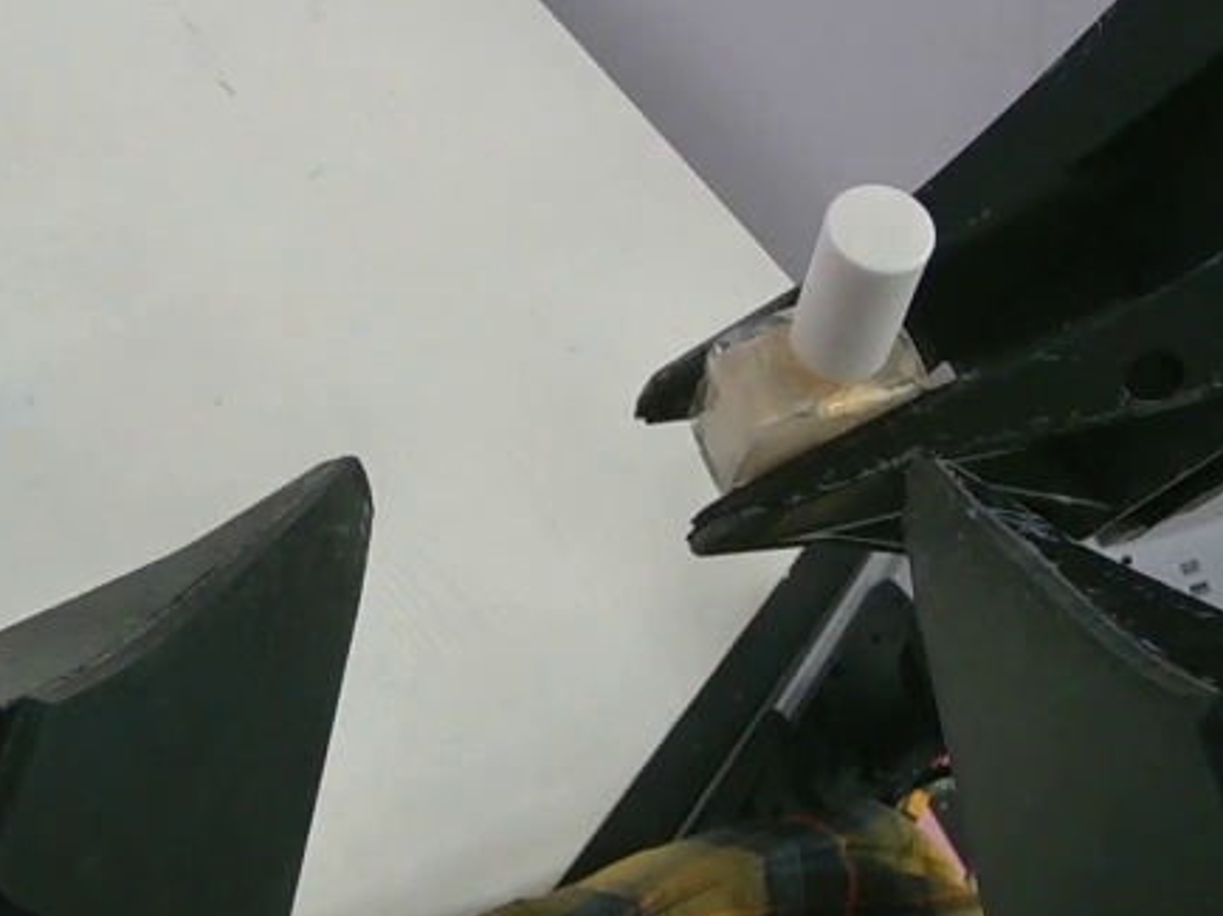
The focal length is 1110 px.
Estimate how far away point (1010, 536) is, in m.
0.11
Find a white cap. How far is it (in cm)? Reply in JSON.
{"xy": [877, 238], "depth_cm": 15.7}
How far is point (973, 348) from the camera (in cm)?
21.8
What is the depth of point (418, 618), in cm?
49.6
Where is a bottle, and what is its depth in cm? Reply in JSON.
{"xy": [827, 364], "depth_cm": 17.5}
